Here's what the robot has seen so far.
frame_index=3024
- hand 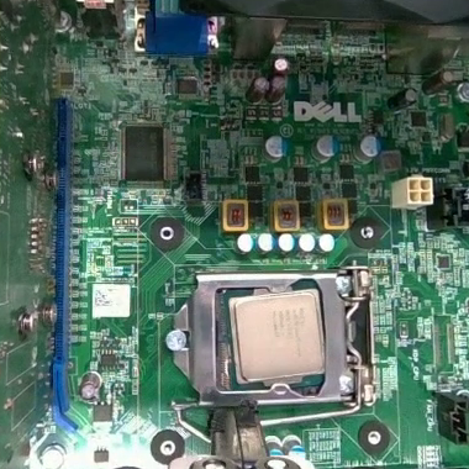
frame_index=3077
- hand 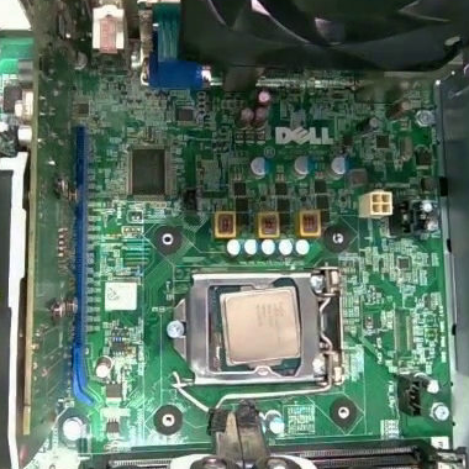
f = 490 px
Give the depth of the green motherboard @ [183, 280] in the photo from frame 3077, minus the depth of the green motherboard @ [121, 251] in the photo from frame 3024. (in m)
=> 0.034 meters.
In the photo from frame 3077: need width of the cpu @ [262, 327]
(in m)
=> 0.032 meters.
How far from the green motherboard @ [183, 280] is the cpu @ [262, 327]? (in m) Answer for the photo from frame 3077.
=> 0.039 meters.
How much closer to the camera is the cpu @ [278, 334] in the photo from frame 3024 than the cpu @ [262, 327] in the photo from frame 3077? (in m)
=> 0.032 meters.
